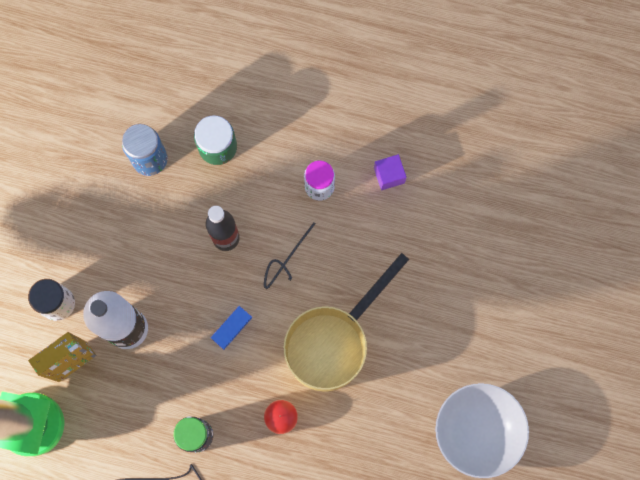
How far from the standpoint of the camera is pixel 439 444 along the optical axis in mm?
2164

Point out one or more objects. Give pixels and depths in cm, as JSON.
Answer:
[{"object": "pot", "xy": [332, 340], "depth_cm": 226.8}, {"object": "bottle", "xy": [115, 320], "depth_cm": 202.0}]

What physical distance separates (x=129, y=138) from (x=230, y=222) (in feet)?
0.929

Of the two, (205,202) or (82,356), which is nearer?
(82,356)

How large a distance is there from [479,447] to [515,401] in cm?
12.9

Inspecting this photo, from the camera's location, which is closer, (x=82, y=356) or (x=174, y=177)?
(x=82, y=356)

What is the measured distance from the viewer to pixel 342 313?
2206mm

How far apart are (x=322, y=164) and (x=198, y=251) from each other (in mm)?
333

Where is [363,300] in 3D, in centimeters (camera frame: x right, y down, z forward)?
(8.9, 12.4, 218.8)

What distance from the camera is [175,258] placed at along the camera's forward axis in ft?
7.577

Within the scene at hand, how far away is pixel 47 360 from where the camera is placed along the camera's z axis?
2090mm

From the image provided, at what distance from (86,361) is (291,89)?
0.747m

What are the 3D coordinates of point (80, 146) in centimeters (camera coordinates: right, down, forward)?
(-53.1, -20.7, 236.2)

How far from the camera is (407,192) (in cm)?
234.0

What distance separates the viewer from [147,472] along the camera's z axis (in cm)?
221.6

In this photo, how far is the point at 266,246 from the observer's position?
2.315 meters

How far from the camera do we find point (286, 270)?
229.8 centimetres
